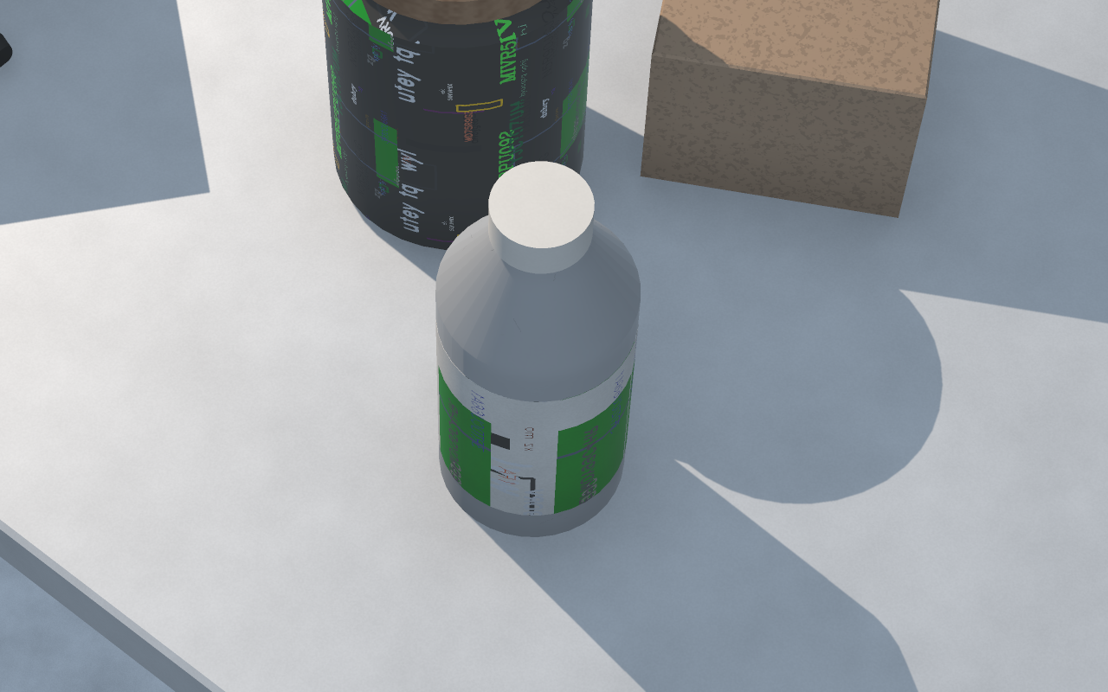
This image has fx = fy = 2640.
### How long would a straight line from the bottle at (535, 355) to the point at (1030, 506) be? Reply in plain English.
Best guess: 0.20 m.

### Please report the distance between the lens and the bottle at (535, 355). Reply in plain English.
That's 0.76 m.

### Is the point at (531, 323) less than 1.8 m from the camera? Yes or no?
yes

